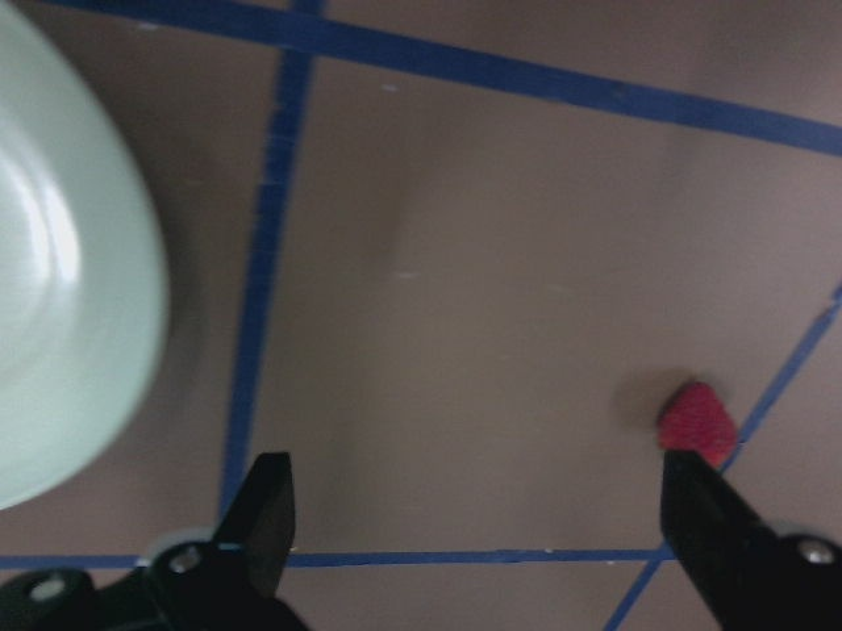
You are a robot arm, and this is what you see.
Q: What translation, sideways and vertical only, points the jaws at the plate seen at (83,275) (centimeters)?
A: Move the gripper 11.9 centimetres left and 4.3 centimetres up.
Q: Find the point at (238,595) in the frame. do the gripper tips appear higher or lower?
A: In the frame, the gripper tips appear higher than the point at (238,595).
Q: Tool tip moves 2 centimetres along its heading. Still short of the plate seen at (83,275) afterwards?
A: Yes
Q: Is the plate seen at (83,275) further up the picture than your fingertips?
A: Yes.
